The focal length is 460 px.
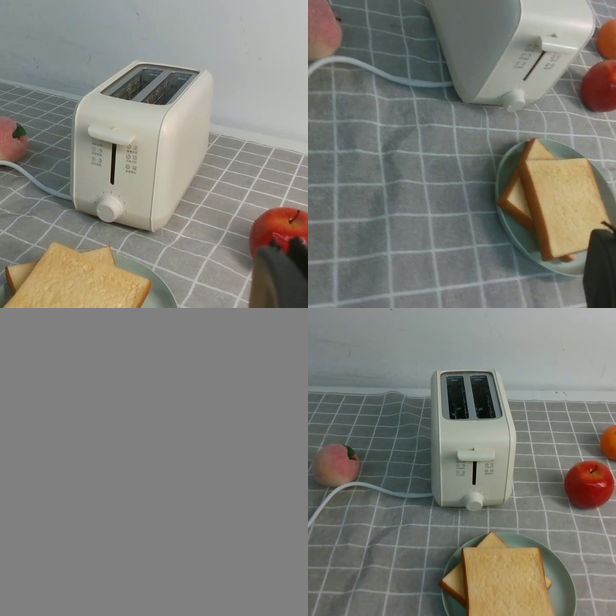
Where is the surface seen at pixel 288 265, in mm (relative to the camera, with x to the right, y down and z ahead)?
(28, 24, 101)

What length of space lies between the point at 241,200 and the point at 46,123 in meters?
0.40

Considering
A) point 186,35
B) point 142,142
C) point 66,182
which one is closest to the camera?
point 142,142

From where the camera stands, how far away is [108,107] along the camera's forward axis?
529 mm

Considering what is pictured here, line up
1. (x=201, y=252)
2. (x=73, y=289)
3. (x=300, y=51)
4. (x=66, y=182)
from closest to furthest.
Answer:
(x=73, y=289) → (x=201, y=252) → (x=66, y=182) → (x=300, y=51)

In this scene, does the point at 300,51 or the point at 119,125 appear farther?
the point at 300,51

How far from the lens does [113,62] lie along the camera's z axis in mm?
966

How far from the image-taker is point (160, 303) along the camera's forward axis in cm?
48.2

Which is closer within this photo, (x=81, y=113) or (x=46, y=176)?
(x=81, y=113)

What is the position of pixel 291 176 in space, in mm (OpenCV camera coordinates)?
(211, 35, 752)

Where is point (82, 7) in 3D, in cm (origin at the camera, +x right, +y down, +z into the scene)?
(-14.5, -29.7, 94.6)

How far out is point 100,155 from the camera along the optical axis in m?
0.54

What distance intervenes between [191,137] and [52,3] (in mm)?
544

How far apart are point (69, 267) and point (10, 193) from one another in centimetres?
23.1

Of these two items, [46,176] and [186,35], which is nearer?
[46,176]

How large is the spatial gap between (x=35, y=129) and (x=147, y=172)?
393 millimetres

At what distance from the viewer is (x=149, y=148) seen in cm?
51.5

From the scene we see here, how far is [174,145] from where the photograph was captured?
526mm

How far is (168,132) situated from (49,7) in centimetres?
59.9

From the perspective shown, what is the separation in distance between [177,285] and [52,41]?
2.238ft

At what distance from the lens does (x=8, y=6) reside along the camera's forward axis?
3.375 ft

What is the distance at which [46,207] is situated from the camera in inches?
24.39

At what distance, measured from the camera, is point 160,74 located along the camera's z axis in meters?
0.67
